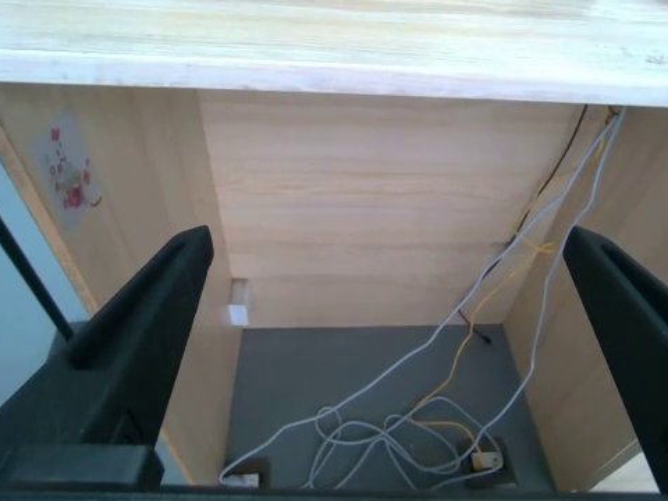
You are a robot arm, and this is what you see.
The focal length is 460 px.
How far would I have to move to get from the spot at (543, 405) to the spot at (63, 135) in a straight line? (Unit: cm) 108.2 cm
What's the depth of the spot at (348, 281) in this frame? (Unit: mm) 1132 mm
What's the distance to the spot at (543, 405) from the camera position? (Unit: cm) 106.9 cm
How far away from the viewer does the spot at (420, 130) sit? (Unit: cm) 85.3 cm
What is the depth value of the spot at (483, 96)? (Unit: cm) 28.1 cm
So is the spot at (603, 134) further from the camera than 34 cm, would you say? yes
